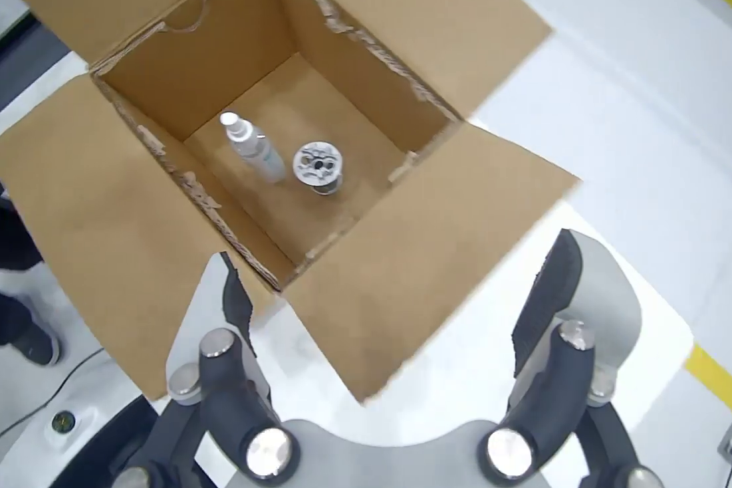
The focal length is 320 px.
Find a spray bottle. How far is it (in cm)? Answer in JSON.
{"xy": [254, 147], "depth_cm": 34.8}
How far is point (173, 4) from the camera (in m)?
0.309
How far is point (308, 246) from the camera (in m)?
0.416
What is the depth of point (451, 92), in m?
0.300
